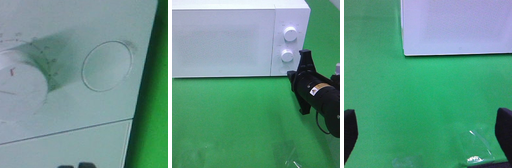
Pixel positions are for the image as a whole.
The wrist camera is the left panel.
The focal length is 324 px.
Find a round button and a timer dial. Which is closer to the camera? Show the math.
Round button: pixel (107, 65), depth: about 20.4 cm
Timer dial: pixel (14, 85), depth: about 17.2 cm
Depths: 17.2 < 20.4
Closer: timer dial
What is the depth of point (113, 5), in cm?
18.5
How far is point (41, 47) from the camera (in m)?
0.182
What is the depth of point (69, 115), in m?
0.216
